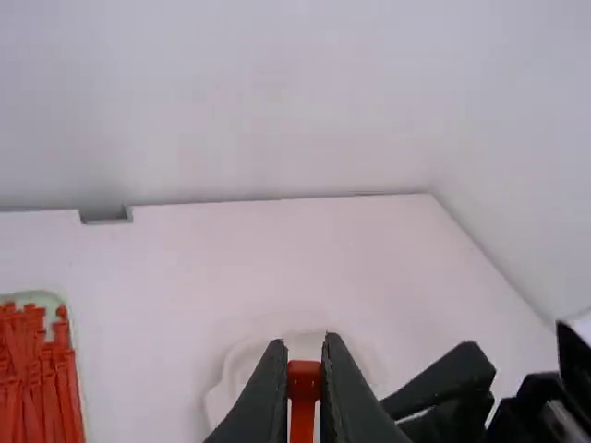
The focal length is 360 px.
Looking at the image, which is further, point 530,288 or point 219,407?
point 530,288

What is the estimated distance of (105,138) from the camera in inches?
17.94

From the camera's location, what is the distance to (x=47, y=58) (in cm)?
36.3

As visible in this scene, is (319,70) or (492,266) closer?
(319,70)

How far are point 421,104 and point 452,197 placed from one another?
331mm

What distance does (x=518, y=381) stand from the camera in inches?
24.62

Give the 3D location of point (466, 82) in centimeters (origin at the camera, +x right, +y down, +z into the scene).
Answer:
(32.9, -28.7, 72.1)

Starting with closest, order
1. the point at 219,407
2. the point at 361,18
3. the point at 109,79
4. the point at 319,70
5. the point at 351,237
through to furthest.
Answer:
1. the point at 219,407
2. the point at 109,79
3. the point at 361,18
4. the point at 319,70
5. the point at 351,237

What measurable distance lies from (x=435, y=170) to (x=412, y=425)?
85.7 centimetres

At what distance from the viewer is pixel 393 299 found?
2.074 ft

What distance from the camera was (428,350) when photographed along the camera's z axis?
1.913ft

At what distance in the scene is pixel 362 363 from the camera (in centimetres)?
47.1

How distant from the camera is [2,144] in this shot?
0.403 meters

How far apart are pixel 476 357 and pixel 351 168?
24.53 inches

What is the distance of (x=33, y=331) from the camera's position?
0.361 meters

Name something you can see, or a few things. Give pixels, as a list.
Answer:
- red tie (303, 406)

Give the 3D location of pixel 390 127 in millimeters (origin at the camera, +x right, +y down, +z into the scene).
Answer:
(172, -193, 714)

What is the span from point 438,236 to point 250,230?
1.566 feet
